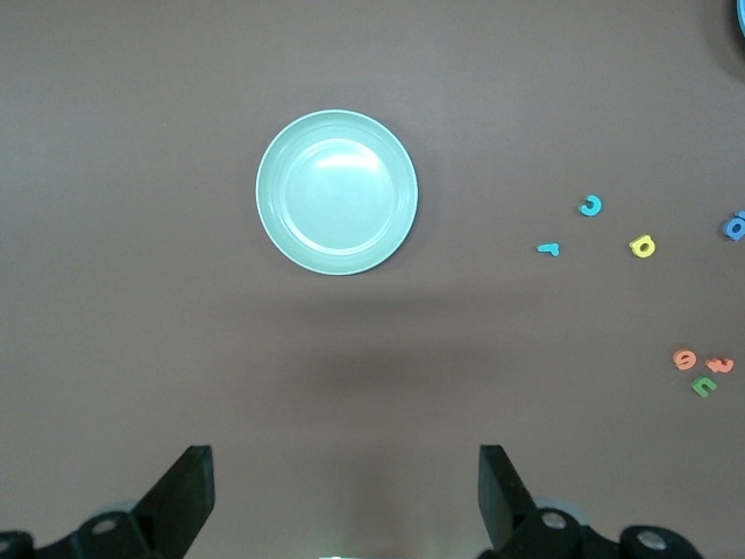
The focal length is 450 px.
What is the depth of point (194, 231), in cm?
59.0
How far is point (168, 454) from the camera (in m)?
0.652
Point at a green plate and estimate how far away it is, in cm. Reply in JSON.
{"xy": [338, 195], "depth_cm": 56.4}
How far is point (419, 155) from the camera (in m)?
0.558
